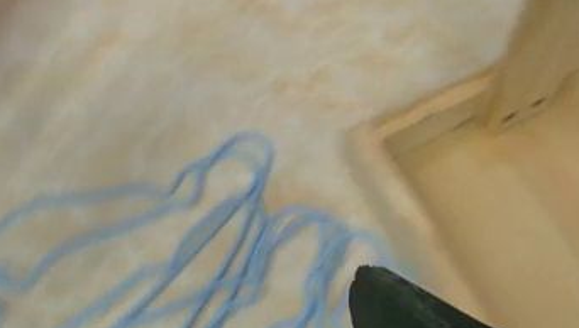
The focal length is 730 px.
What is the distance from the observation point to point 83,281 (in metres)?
0.512

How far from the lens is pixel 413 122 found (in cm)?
50.4

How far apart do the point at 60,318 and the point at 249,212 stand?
0.156 meters

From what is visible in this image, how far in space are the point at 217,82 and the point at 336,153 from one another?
108 mm

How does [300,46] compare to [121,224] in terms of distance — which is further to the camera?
[300,46]

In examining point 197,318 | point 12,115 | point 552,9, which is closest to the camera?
point 552,9

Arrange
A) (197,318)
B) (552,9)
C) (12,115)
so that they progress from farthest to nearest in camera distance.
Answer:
(12,115)
(197,318)
(552,9)

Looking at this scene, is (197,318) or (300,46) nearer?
(197,318)

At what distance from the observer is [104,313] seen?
50.4cm

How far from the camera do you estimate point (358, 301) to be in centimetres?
15.0

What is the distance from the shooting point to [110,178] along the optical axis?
542 mm

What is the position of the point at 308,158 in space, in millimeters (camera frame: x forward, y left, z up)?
(548, -12, 4)

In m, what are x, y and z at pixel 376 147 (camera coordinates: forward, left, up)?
(0.494, -0.054, 0.010)

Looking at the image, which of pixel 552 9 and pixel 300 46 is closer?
pixel 552 9

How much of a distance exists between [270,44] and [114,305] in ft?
0.774

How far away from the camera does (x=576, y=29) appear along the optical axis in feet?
1.434

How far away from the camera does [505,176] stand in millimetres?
536

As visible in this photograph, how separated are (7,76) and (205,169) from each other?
0.187 meters

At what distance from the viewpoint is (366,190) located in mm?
538

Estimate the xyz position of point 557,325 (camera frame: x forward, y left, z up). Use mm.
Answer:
(498, -168, -104)

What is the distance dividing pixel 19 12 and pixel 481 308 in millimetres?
429

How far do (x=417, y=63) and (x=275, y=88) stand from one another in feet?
0.356

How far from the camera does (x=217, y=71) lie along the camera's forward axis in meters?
0.576
